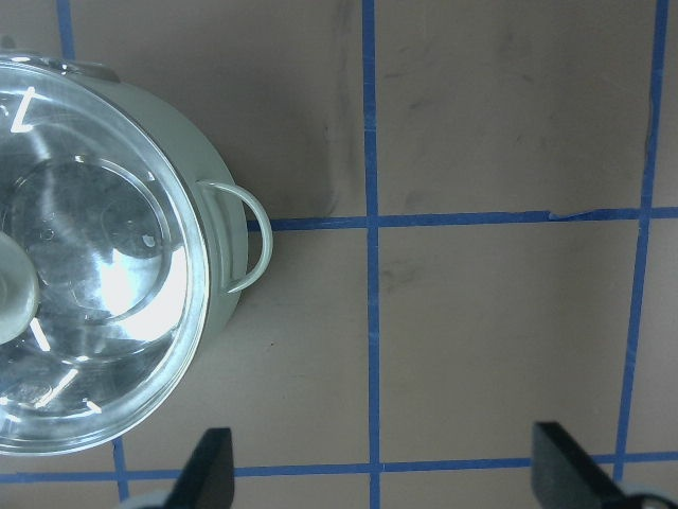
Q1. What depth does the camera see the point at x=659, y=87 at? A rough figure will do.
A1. Roughly 40 cm from the viewpoint.

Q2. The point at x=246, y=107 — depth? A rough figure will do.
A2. 40 cm or so.

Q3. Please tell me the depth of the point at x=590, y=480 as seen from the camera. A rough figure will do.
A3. The depth is 11 cm.

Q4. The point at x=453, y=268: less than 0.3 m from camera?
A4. No

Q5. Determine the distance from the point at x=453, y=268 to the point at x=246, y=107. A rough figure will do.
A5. Just about 22 cm.

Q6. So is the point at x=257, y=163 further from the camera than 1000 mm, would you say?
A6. No

